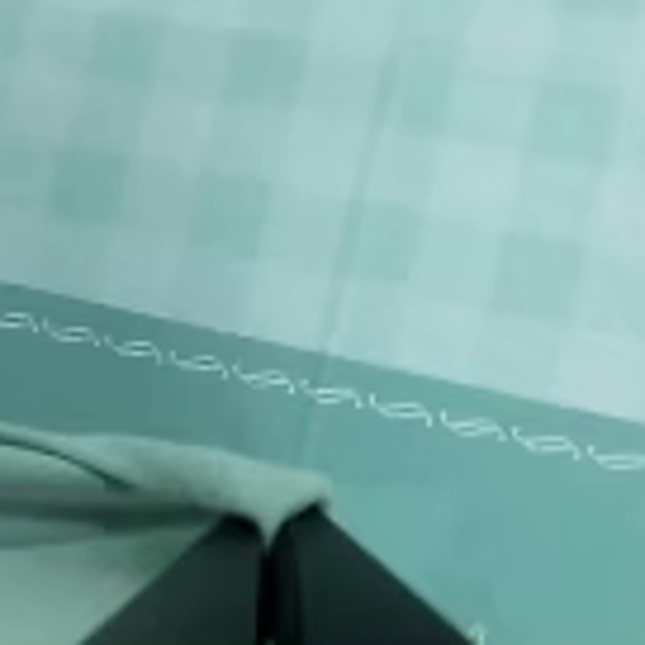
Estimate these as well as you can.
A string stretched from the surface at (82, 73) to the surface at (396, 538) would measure 12 in.
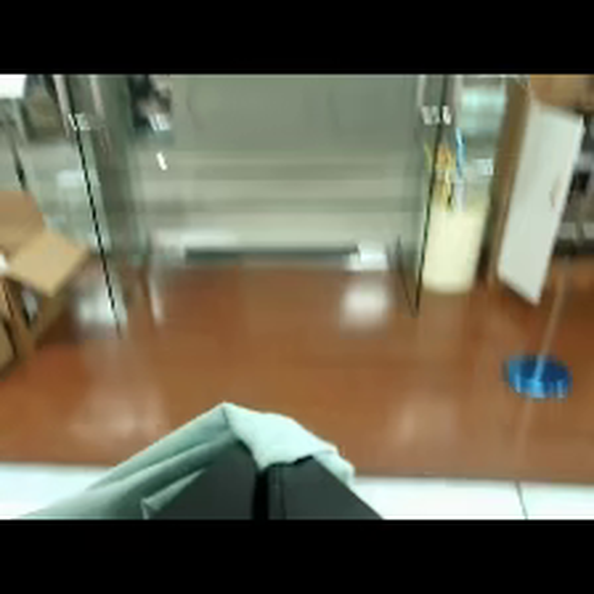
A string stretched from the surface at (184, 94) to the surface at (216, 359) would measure 25 in.
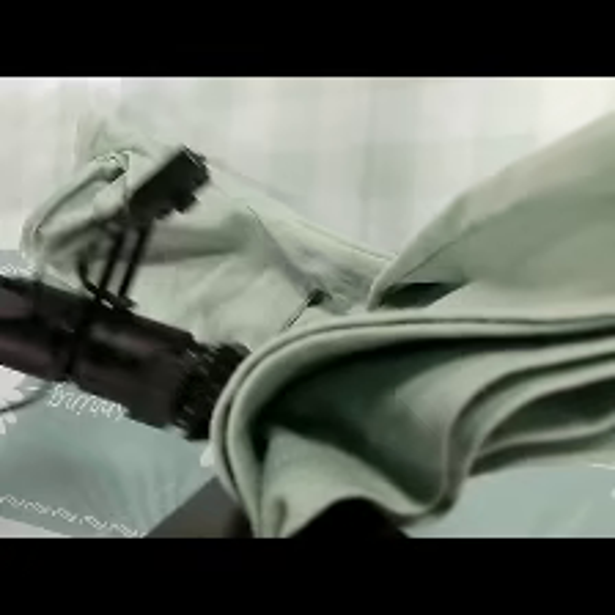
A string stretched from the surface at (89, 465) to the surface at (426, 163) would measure 15 in.
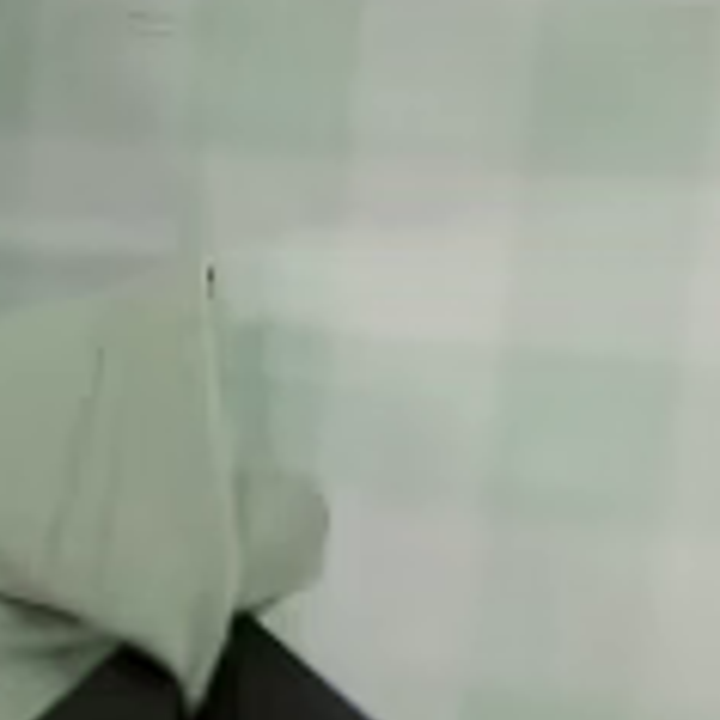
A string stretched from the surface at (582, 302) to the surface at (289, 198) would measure 3 in.
